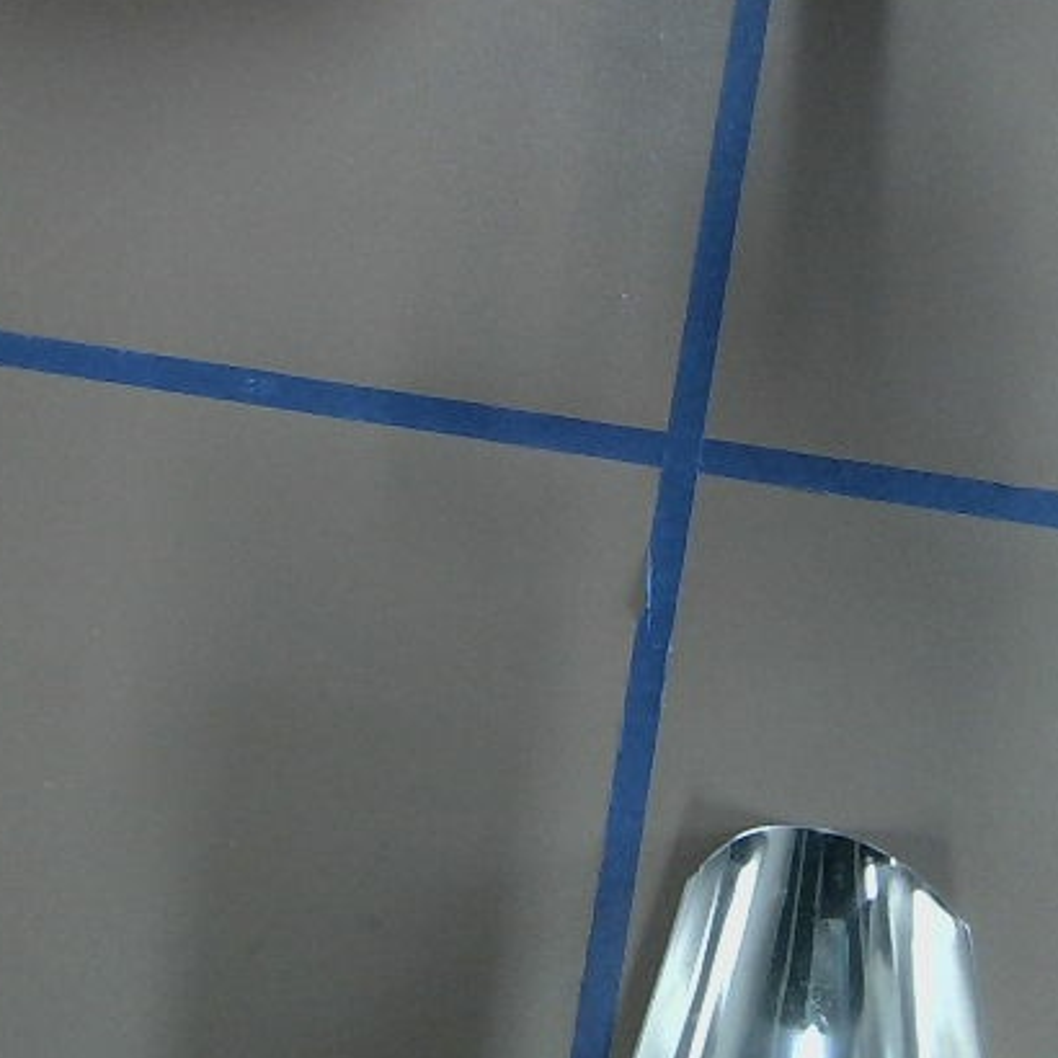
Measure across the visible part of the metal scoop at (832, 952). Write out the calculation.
True span ≈ 8.0 cm
Edge pixels: (664, 952), (971, 952)
Span in pixels = 971 − 664 = 307 px
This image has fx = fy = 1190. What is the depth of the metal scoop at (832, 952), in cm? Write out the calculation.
Depth = focal length × true span / span in pixels = 1190 × 8.0 / 307 = 31.0 cm
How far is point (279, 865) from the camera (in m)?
0.326
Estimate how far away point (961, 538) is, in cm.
32.8
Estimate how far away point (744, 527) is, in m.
0.331
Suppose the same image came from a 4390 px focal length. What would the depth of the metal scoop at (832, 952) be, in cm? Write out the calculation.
Depth = focal length × true span / span in pixels = 4390 × 8.0 / 307 = 114.4 cm
